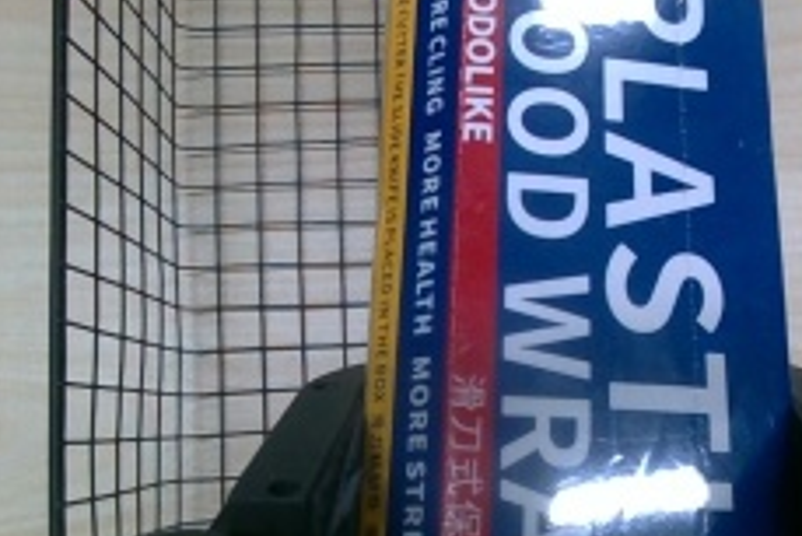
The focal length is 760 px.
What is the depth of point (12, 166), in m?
0.24
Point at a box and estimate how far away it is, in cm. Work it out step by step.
Location: (607, 373)
Opposite edges: (372, 371), (786, 371)
Apparent size = 786 - 372 = 414 px
Actual size: about 4.8 cm
Depth = focal length * actual size / apparent size = 760 * 4.8 / 414 = 8.8 cm
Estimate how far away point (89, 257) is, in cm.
23.7
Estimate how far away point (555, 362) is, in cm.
8.5
